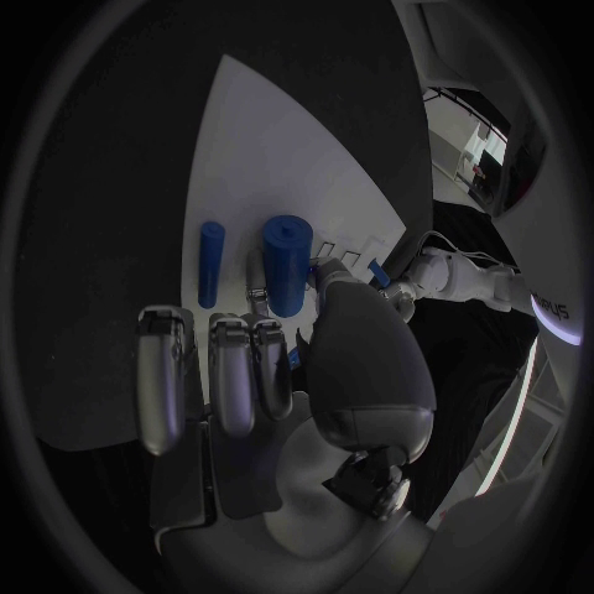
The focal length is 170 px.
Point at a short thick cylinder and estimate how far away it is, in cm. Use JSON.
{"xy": [286, 264], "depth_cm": 11.0}
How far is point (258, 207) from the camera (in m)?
0.104
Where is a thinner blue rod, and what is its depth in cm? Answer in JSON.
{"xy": [210, 261], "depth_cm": 9.0}
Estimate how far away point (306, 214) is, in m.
0.132
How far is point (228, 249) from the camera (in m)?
0.111
